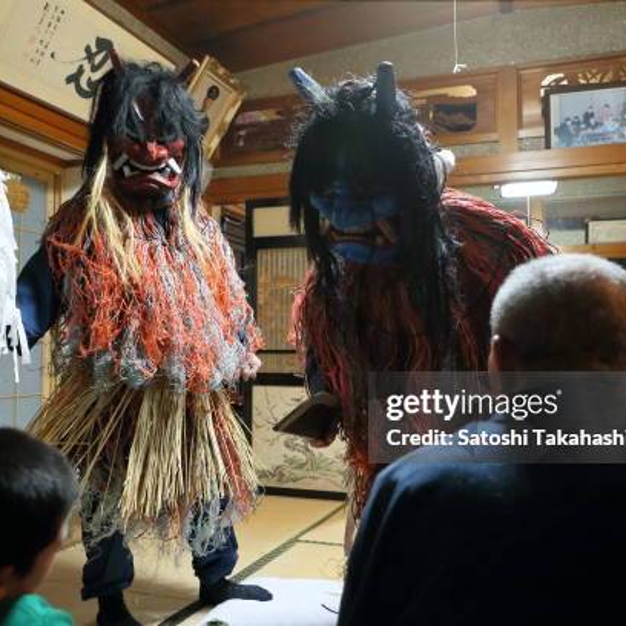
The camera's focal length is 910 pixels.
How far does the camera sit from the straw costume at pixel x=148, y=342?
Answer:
Approximately 2737mm.
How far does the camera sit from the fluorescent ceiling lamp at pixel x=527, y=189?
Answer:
Approximately 4458mm.
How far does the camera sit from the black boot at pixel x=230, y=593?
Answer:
Approximately 3083mm.
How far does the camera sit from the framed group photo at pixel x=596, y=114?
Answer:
Approximately 4184mm.
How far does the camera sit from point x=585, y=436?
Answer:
Approximately 1858mm.
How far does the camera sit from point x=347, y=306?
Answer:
Approximately 2412mm.
